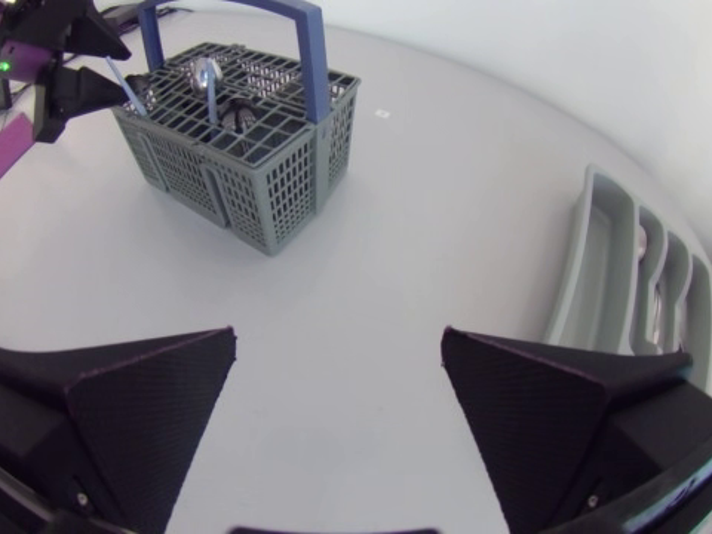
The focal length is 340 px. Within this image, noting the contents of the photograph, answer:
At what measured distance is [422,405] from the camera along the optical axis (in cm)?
25.6

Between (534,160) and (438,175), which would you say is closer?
(438,175)

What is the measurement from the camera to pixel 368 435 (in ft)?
0.79

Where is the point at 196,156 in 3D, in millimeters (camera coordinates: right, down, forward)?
(-124, -85, 232)

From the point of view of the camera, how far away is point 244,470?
0.711ft

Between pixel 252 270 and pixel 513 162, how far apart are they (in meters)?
0.36

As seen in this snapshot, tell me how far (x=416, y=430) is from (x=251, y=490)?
138 millimetres

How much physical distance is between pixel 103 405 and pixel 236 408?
224 mm

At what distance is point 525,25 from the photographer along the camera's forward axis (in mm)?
438

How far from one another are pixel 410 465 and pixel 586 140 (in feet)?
1.97

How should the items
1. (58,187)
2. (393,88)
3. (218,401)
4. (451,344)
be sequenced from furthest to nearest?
(393,88) > (58,187) > (218,401) > (451,344)

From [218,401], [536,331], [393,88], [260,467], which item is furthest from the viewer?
[393,88]

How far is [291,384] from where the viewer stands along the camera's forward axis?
256 millimetres

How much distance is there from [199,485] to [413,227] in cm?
31.2

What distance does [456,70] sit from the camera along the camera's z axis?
21.15 inches

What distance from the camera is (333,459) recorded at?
0.754ft

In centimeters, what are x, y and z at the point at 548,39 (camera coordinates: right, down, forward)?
(35.8, -40.7, 43.6)

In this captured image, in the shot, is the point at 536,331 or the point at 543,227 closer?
the point at 536,331

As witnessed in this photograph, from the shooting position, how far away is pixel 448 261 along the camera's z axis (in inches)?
12.84

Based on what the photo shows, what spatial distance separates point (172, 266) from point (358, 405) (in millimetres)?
216

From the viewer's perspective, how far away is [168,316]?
0.27 metres

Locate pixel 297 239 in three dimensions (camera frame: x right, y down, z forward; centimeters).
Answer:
(-5.7, -2.6, 32.3)

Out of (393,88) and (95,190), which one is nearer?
(95,190)
